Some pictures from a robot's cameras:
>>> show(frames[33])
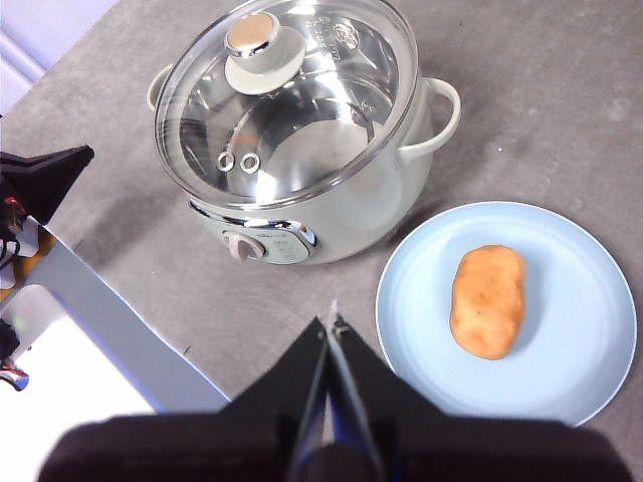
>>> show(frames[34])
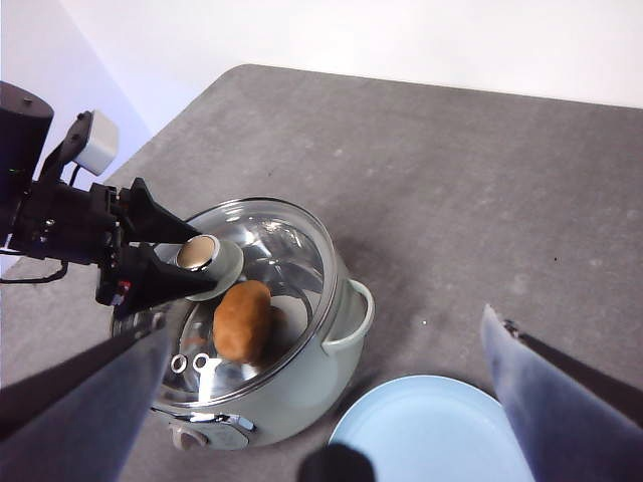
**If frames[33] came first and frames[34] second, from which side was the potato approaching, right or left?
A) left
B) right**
B

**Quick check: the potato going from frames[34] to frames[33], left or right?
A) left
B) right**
B

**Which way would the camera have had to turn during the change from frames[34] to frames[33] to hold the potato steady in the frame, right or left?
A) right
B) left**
A

